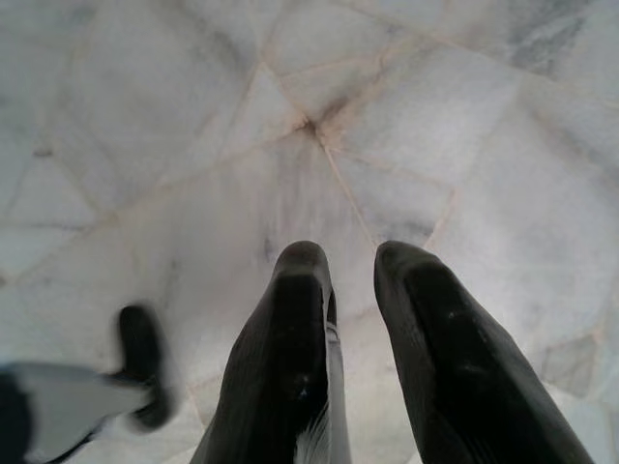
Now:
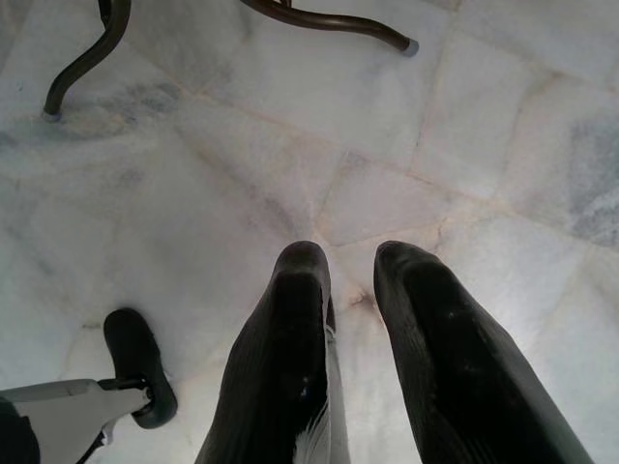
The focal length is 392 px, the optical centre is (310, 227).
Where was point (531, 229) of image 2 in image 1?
[471, 59]
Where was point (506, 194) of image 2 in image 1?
[447, 26]
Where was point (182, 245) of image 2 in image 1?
[133, 76]
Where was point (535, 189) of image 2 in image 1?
[475, 21]
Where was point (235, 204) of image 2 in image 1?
[185, 37]
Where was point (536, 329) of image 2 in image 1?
[473, 153]
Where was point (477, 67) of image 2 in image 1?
out of view
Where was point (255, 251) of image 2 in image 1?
[203, 81]
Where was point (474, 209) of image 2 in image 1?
[415, 40]
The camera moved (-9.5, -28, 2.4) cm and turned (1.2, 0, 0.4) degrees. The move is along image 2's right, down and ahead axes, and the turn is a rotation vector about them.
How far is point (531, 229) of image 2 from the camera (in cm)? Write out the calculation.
Same point in image 1: (471, 59)
Lens distortion: small
With the camera's turn undone = (471, 59) rotated by (-1.2, 0, -0.4) degrees = (468, 68)
Parallax in y = 68 − 229 = -161 px
Pixels from centre = 68 − 227 = -159 px
Depth = (focal length × move down − pixels from centre × move ahead) ÷ parallax = (392 × (-28) − (-159) × 2.4) ÷ (-161) = (-10976 − (-381.6)) ÷ (-161) = -10594.4 ÷ (-161) = 65.8 cm
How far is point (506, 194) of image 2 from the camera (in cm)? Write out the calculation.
Same point in image 1: (447, 26)
Lens distortion: small
With the camera's turn undone = (447, 26) rotated by (-1.2, 0, -0.4) degrees = (444, 35)
Parallax in y = 35 − 194 = -159 px
Pixels from centre = 35 − 227 = -192 px
Depth = (focal length × move down − pixels from centre × move ahead) ÷ parallax = (392 × (-28) − (-192) × 2.4) ÷ (-159) = (-10976 − (-460.8)) ÷ (-159) = -10515.2 ÷ (-159) = 66.1 cm
